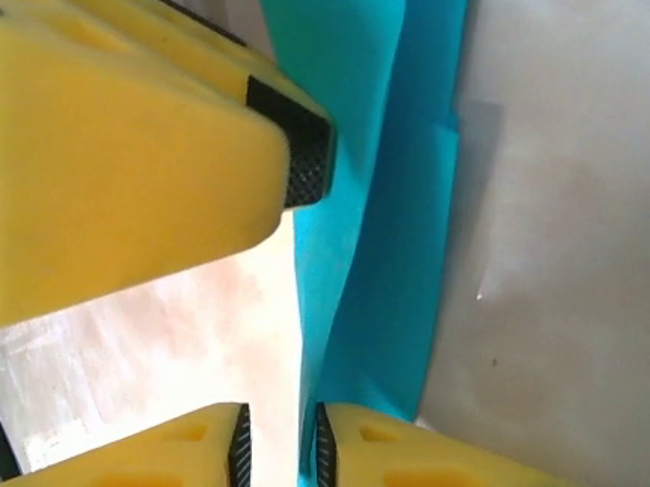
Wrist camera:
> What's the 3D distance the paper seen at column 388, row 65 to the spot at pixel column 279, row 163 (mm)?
The distance from the paper seen at column 388, row 65 to the spot at pixel column 279, row 163 is 26mm.
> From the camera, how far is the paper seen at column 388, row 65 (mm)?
Seen from the camera, the paper seen at column 388, row 65 lies at a depth of 89mm.
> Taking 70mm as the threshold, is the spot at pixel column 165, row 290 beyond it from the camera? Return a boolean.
true
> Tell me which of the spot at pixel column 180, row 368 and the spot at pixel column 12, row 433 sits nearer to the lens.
Between the spot at pixel column 180, row 368 and the spot at pixel column 12, row 433, the one that comes first in depth is the spot at pixel column 180, row 368.
